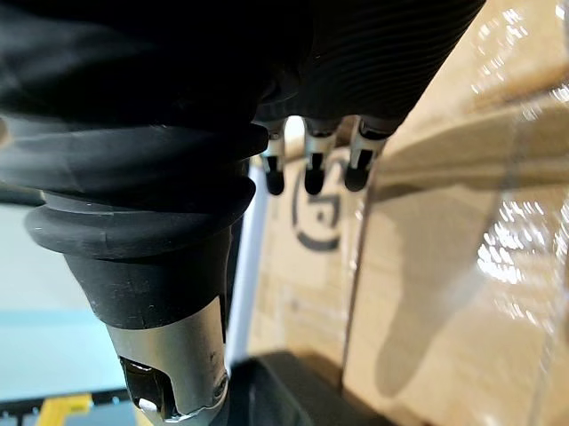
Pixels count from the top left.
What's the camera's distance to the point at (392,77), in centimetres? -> 8.3 centimetres
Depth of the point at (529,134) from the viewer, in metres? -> 0.159 metres
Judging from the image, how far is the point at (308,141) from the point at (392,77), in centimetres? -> 7.5 centimetres
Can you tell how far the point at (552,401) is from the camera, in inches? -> 5.6 inches
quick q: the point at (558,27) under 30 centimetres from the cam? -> yes
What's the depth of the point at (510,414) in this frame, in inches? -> 6.2 inches
